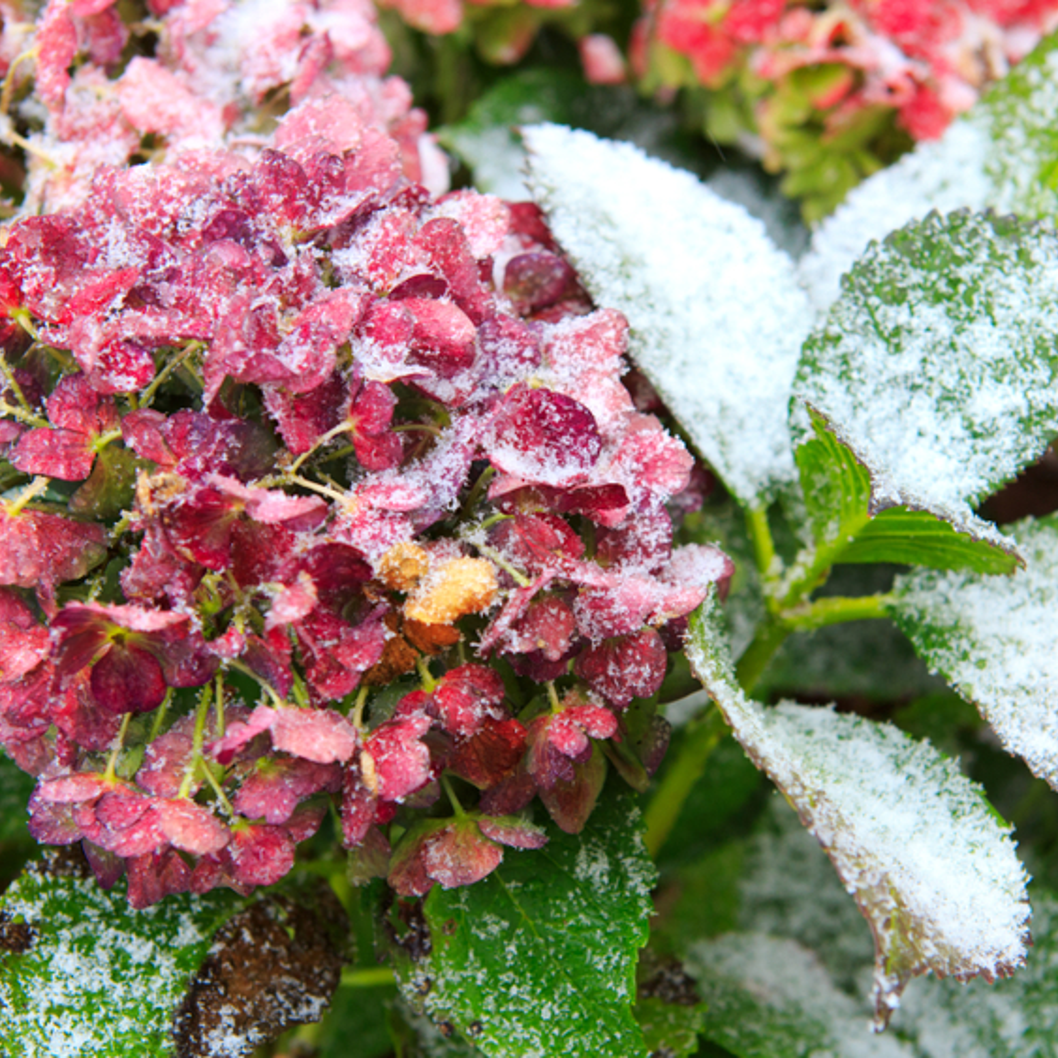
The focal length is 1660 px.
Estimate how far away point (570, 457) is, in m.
0.289
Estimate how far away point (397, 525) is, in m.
0.281
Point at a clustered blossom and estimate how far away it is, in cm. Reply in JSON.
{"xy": [282, 512], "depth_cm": 26.8}
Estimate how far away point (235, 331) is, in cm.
27.8
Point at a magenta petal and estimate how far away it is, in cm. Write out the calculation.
Position in the image: (544, 436)
Opposite edges: (491, 425), (600, 448)
Size in pixels = √((600 - 491)² + (448 - 425)²) = 111 px
Real size ≈ 1.9 cm
Distance from the camera = focal length · real size / size in pixels = 1660 · 1.9 / 111 = 28.4 cm
